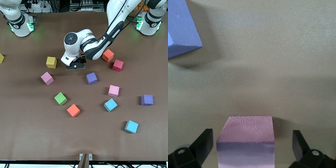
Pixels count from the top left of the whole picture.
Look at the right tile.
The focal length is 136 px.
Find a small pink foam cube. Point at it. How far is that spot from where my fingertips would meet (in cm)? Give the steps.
Where the fingertips would meet: at (252, 136), depth ≈ 16.4 cm
Small pink foam cube: at (246, 140), depth ≈ 13.0 cm
Ahead = object depth - fingertip depth = 13.0 - 16.4 = -3.4 cm
Right of the fingertips ≈ -0.4 cm
Down from the fingertips ≈ -1.0 cm
Total distance = √(ahead² + right² + down²) = √((-3.4)² + (-0.4)² + (-1.0)²) = 3.6 cm
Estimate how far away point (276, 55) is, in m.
0.17
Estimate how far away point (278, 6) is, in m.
0.16
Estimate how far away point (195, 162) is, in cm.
8.5
